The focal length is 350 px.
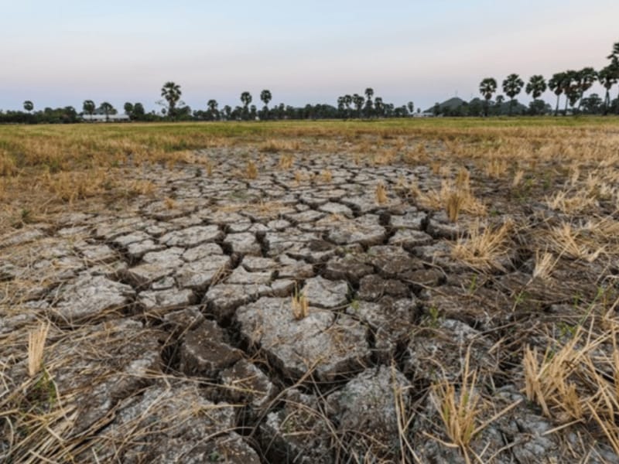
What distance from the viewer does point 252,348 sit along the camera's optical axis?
5.08 feet

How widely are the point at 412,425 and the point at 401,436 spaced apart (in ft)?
0.24

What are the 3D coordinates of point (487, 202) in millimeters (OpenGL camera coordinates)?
(1850, 310, -3691)

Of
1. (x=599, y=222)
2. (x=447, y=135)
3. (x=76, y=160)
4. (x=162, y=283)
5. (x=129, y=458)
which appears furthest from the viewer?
(x=447, y=135)

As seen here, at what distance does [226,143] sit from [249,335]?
9.73m

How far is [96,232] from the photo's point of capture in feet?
9.72

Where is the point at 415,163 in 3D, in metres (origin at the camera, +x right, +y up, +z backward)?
(1.93, 1.24, -6.43)

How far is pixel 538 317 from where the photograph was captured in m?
1.64

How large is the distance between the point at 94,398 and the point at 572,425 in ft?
5.12

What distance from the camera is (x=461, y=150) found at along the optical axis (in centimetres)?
797

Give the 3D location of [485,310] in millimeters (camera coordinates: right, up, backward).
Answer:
(856, -382, -1724)

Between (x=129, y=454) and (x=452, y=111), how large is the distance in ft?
272

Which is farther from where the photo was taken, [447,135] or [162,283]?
[447,135]

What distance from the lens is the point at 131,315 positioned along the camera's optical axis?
1.79m

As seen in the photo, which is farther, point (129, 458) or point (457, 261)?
point (457, 261)

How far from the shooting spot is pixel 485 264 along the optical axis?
2189mm

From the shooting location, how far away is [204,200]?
4.02 metres

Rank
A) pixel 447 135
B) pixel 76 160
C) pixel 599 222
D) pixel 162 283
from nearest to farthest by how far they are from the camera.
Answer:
1. pixel 162 283
2. pixel 599 222
3. pixel 76 160
4. pixel 447 135

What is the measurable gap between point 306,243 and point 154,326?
1.25 m

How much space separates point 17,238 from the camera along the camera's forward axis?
9.32ft

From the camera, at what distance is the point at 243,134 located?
570 inches

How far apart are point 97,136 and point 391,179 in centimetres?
1169

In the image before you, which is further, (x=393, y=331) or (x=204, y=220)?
(x=204, y=220)
